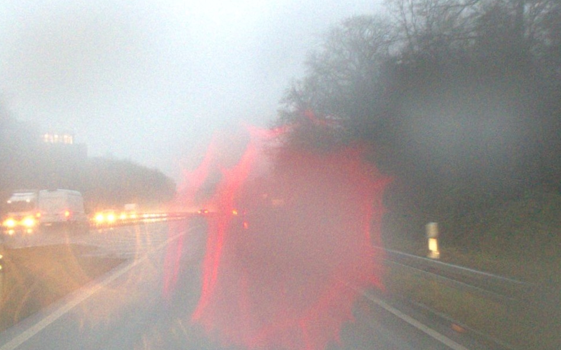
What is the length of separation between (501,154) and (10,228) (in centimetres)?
2714

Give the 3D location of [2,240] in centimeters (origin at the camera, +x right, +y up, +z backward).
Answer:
(-417, -93, -1407)

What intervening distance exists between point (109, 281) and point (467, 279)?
8.11 metres

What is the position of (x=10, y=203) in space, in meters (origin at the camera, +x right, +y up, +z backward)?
(-4.08, -0.41, -14.17)

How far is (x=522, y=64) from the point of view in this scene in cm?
3378

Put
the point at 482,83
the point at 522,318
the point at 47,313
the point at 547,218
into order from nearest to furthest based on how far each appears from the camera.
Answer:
the point at 522,318 < the point at 47,313 < the point at 547,218 < the point at 482,83

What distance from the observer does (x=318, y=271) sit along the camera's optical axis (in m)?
27.0

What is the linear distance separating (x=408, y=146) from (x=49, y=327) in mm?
6350

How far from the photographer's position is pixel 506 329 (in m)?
11.7

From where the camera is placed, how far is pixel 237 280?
88.4 ft

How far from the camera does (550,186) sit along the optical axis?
34522 mm

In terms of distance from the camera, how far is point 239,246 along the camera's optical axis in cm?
2689

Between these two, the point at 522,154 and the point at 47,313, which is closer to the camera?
the point at 47,313

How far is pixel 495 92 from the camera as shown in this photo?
38061mm

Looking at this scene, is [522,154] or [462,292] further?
[522,154]

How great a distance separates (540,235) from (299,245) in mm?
6691

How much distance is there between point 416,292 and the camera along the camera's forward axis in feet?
54.1

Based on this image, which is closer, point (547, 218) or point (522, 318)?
point (522, 318)

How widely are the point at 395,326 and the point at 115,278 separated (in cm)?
778

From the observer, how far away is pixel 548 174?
118ft

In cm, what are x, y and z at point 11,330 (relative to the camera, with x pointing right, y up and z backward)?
(-344, -190, -1193)

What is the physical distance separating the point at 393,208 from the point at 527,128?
2415cm

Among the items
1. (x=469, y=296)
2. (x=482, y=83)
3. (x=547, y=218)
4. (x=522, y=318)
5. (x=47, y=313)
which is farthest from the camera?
(x=482, y=83)
